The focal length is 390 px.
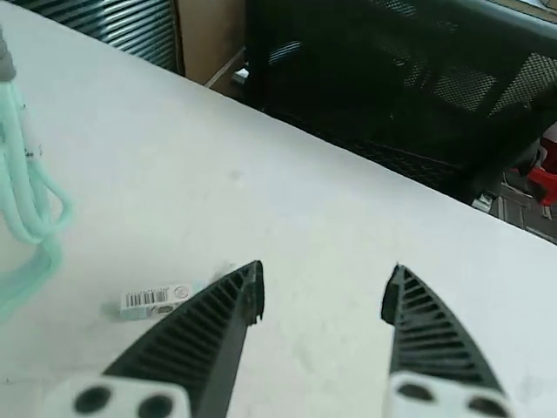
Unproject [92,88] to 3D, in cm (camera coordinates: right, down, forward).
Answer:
(-22.3, -13.8, 45.2)

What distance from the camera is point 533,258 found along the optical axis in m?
0.465

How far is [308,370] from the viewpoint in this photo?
0.309m

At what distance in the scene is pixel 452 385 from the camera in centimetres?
9.2

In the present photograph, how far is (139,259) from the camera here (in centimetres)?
32.7

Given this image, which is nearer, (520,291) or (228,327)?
(228,327)

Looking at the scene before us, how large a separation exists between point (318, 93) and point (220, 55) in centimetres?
72.9

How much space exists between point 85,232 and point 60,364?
0.109 metres

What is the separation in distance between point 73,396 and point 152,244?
0.277 m

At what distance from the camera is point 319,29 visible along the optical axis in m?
0.536

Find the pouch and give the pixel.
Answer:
[26,200]

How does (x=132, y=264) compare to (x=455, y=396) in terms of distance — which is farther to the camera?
(x=132, y=264)

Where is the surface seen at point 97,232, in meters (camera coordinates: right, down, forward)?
(-0.160, 0.019, 0.333)

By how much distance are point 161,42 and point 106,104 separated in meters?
0.806

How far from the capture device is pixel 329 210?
0.421 meters

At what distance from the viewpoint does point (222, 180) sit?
409 mm

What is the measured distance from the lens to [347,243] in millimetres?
399

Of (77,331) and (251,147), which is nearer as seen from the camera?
(77,331)
